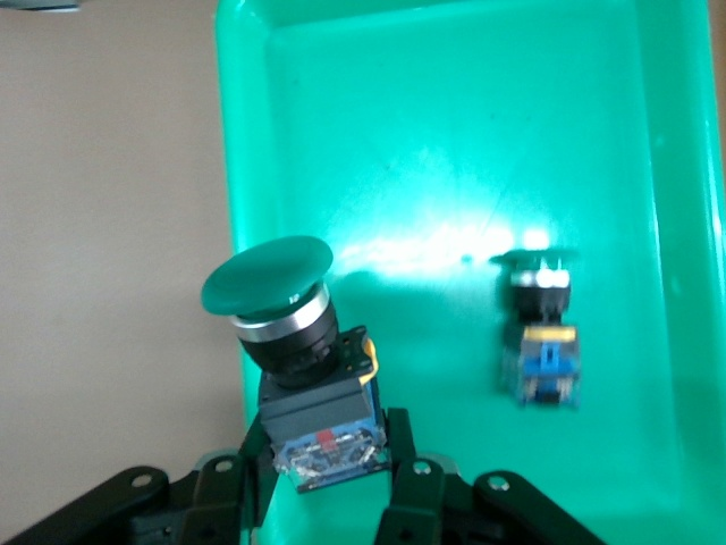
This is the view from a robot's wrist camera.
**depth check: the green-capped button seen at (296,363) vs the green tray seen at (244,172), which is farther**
The green tray sits farther back.

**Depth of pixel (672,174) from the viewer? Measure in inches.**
9.1 inches or so.

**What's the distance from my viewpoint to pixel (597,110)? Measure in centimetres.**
Depth: 24.3 centimetres.

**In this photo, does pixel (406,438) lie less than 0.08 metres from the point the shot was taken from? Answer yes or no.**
no

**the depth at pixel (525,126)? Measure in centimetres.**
About 24.6 centimetres.

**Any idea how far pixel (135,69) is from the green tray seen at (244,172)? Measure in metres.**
It's about 0.105 metres.

